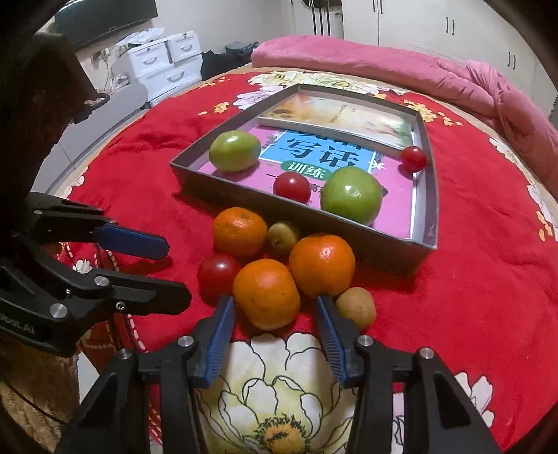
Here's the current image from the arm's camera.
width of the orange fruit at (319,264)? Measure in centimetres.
3.9
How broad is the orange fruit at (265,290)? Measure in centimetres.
3.2
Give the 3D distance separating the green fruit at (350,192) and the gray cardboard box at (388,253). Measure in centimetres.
4.5
